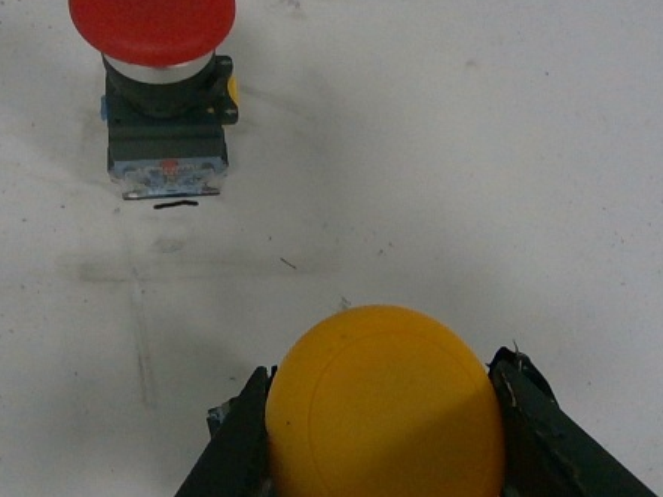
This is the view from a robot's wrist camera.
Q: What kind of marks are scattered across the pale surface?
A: Small dark specks and smudges
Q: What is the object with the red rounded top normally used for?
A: It is normally pressed by hand to control or stop a machine.
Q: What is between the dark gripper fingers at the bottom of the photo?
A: An object with a round, yellow-orange domed top is between the fingers.
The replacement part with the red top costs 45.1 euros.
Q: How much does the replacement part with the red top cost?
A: It costs 45.1 euros.
Q: Which is further off, the yellow button at x=383, y=439 or the red button at x=154, y=2? Format: JSON
A: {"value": "red button"}
